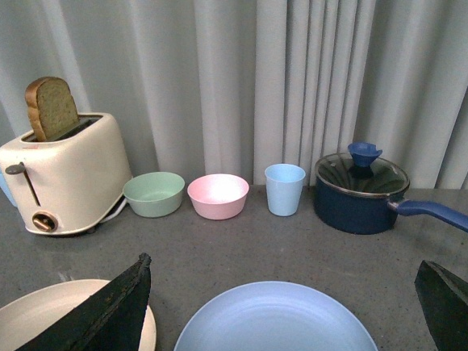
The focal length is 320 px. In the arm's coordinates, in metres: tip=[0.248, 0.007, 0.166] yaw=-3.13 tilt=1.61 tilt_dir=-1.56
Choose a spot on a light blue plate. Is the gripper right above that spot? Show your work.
Light blue plate: at (278, 340)
Spot straight below the gripper: below the image
Offset right in the image ≈ 0.013 m
Offset up in the image ≈ 0.179 m
Image right, in the arm's axes = (cos(yaw), sin(yaw)) = (cos(-3.13), sin(-3.13)) = (-1.000, -0.012)
Image up, in the arm's axes = (-sin(yaw), cos(yaw)) = (0.012, -1.000)
Move = offset right × image right + offset up × image up = 0.013 × (-1.000, -0.012) + 0.179 × (0.012, -1.000) = (-0.011, -0.179) m
New position = tip + move = (0.248, 0.007) + (-0.011, -0.179) = (0.237, -0.172) m
Length of the move = √((-0.011)² + (-0.179)²) = 0.179 m
Lined up (within 0.02 m)? 0.179 ≥ 0.02, so no
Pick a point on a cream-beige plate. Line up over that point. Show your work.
Cream-beige plate: at (44, 315)
Spot straight below the gripper: below the image
Offset right in the image ≈ -0.274 m
Offset up in the image ≈ 0.201 m
Image right, in the arm's axes = (cos(yaw), sin(yaw)) = (cos(-3.13), sin(-3.13)) = (-1.000, -0.012)
Image up, in the arm's axes = (-sin(yaw), cos(yaw)) = (0.012, -1.000)
Move = offset right × image right + offset up × image up = -0.274 × (-1.000, -0.012) + 0.201 × (0.012, -1.000) = (0.276, -0.198) m
New position = tip + move = (0.248, 0.007) + (0.276, -0.198) = (0.524, -0.191) m
Length of the move = √(0.276² + (-0.198)²) = 0.340 m
Lined up already (within 0.02 m)? 0.340 ≥ 0.02, so no
